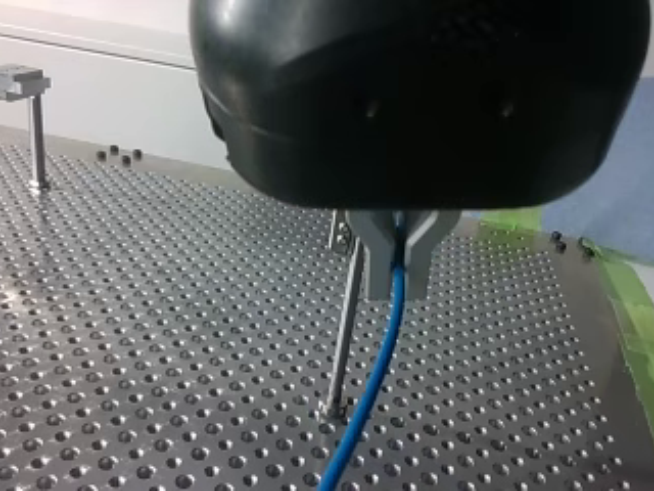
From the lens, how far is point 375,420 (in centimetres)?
36.5

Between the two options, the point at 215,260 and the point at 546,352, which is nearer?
the point at 546,352

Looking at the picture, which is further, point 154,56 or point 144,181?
point 154,56

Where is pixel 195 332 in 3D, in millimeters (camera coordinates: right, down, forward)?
(-90, 59, 426)

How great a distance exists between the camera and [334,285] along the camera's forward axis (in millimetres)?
517

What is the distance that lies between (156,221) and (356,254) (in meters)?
0.315

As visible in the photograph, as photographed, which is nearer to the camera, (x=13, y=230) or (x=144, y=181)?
(x=13, y=230)

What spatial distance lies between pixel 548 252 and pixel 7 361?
0.511m

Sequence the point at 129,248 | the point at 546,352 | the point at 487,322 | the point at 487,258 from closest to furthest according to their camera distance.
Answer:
the point at 546,352 < the point at 487,322 < the point at 129,248 < the point at 487,258

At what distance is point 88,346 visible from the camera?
0.396m

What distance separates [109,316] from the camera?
431mm

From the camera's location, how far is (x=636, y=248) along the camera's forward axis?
2.721ft

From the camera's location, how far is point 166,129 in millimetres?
1230

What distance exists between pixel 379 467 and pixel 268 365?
10.6 cm

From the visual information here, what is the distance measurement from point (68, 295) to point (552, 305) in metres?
0.393

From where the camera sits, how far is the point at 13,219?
1.803ft

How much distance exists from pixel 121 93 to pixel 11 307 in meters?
0.877

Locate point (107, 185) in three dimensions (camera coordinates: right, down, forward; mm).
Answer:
(-227, -62, 654)

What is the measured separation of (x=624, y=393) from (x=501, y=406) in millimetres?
101

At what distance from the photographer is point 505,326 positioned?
492 millimetres

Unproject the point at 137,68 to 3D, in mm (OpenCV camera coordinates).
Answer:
(-354, -331, 1194)

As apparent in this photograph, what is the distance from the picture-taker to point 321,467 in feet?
1.071

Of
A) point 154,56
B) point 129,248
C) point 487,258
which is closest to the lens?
point 129,248
